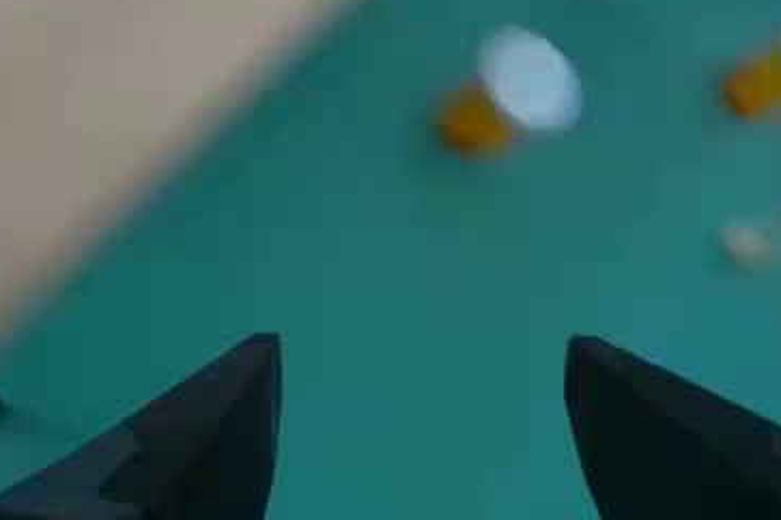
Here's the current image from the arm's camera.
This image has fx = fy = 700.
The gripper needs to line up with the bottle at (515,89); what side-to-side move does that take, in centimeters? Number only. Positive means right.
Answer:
5.8
